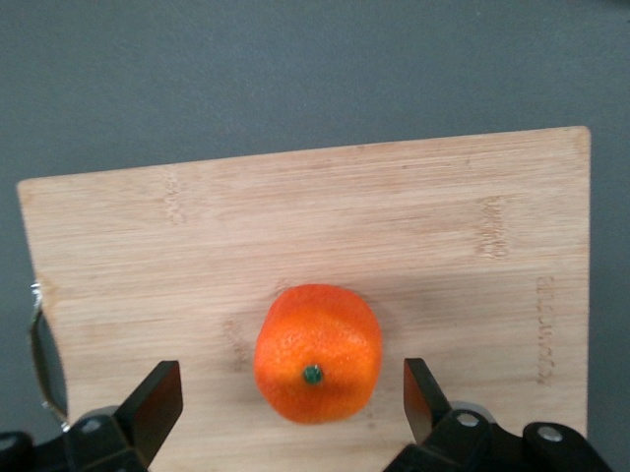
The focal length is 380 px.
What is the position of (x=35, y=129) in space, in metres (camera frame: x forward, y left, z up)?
(0.230, 0.171, 0.067)

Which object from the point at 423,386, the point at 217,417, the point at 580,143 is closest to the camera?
the point at 423,386

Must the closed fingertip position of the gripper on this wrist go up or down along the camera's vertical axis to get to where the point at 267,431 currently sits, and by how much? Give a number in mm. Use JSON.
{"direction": "down", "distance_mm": 59}

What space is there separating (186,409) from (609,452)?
0.279 meters

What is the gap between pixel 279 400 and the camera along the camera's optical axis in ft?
0.595

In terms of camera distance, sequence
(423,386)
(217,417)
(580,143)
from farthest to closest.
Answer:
(217,417)
(580,143)
(423,386)

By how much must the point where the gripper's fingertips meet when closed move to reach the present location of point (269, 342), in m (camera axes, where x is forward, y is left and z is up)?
(0.017, 0.013, 0.013)

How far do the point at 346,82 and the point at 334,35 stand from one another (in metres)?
0.027

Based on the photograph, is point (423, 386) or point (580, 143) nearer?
point (423, 386)

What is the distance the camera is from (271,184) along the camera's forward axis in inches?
8.60

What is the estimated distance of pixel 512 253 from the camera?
0.221 metres

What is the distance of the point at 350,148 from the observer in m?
0.216

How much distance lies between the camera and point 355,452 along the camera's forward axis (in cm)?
24.2

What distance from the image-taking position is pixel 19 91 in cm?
22.7

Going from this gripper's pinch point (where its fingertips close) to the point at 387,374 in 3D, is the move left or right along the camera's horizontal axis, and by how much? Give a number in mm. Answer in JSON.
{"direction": "right", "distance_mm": 53}

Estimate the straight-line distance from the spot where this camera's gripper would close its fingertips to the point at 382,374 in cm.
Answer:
8.8

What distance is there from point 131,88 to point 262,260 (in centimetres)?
12.9

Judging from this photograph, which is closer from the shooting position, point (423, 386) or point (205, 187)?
point (423, 386)

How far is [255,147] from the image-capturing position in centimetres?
22.9

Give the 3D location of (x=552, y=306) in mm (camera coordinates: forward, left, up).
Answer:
(225, -140, -39)

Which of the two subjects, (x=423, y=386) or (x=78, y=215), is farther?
(x=78, y=215)

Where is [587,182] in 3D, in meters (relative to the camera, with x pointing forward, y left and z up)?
(0.215, -0.153, 0.033)

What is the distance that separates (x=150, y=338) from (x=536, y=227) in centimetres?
24.0

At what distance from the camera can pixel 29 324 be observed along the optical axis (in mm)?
247

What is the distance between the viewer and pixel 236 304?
0.229m

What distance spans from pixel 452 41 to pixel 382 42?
40 mm
